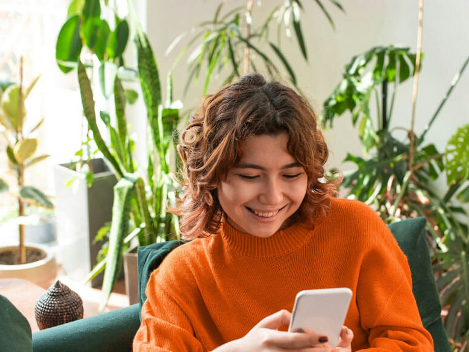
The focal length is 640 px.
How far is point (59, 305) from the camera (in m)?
1.48
